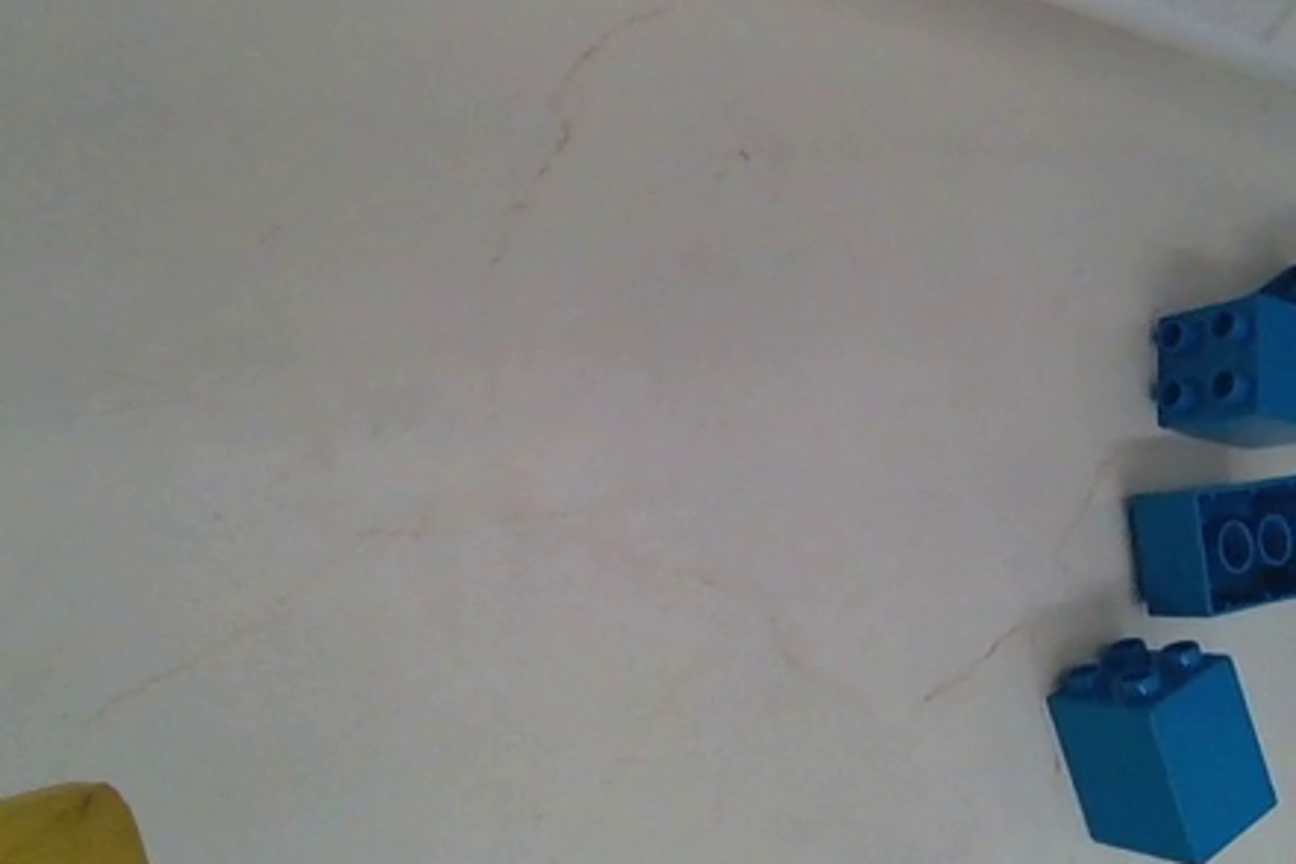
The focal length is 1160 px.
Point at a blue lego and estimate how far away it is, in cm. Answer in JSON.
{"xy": [1162, 753], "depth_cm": 25.6}
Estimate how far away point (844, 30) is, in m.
0.280
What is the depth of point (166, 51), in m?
0.205
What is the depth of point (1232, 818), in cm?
26.4
